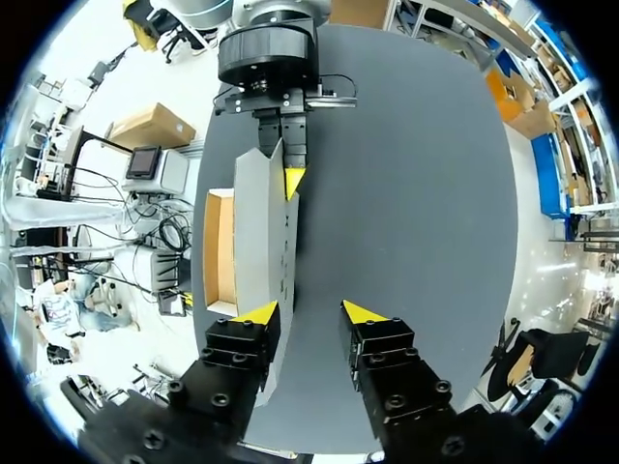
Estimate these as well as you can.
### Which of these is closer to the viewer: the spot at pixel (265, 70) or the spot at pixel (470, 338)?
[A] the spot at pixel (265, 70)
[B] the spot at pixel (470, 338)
A

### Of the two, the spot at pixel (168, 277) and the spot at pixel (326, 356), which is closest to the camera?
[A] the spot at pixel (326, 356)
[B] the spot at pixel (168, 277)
A

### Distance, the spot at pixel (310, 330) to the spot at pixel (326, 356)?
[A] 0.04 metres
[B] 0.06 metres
B

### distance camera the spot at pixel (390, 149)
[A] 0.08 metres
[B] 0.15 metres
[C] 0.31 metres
C

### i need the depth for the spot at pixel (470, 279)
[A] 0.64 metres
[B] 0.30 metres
B

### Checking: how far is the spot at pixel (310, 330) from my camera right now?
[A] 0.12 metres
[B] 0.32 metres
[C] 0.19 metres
B

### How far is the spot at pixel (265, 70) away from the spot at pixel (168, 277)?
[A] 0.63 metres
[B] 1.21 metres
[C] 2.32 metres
B

